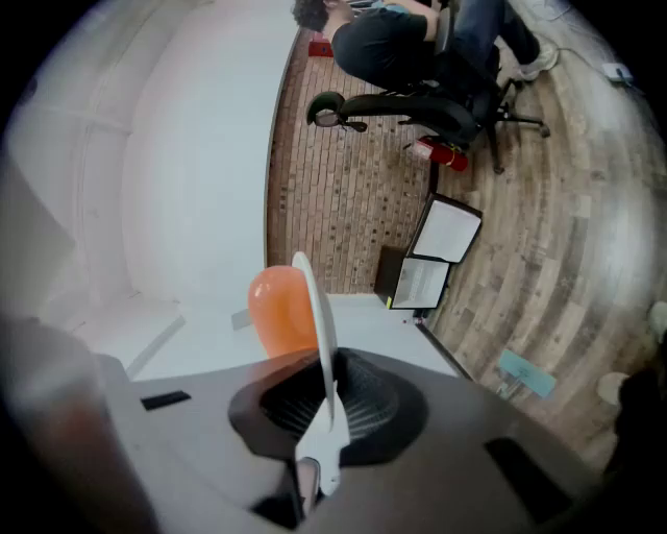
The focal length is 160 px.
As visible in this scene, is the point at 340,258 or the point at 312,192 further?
the point at 340,258

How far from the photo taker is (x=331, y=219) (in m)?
1.206

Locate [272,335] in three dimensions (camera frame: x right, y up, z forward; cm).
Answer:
(-4.7, -5.1, 10.9)

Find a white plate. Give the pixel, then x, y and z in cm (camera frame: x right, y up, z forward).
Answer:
[318, 313], at (-1.0, -2.9, 9.8)

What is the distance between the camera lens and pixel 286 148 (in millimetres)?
998

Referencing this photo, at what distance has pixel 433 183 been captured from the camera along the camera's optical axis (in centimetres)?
117.4

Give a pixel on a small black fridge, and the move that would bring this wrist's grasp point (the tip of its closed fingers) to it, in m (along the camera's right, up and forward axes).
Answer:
[418,280], offset (0.634, -0.035, 0.988)

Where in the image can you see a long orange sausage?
[276, 309]

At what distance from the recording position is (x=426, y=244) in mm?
871

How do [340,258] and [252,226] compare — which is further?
[340,258]

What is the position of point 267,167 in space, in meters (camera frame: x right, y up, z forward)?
(-0.463, 0.694, 0.924)

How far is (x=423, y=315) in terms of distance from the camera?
130.2cm

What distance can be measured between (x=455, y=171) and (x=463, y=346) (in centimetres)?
132.4

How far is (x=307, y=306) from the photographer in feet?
0.347

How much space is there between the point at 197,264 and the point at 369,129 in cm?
173.9

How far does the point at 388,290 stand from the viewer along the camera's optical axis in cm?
112.5

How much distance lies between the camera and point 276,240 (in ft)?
3.964

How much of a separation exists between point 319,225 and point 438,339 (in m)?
1.348

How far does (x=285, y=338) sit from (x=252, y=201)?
112.1cm
